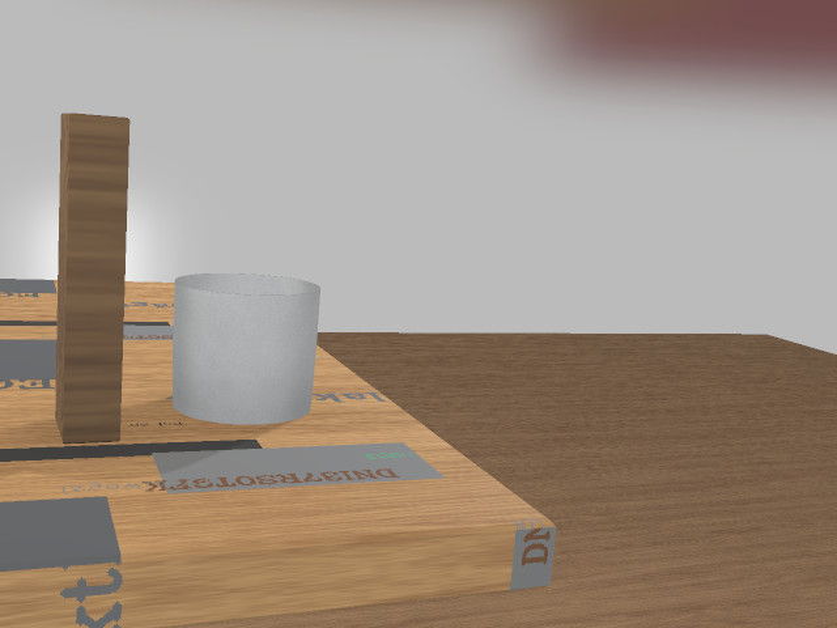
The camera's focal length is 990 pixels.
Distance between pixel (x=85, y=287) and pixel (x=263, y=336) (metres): 0.095
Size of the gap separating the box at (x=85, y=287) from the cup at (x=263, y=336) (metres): 0.035
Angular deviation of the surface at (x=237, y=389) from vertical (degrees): 2
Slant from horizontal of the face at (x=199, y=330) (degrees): 89
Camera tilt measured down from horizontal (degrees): 9
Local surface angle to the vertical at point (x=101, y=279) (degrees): 0
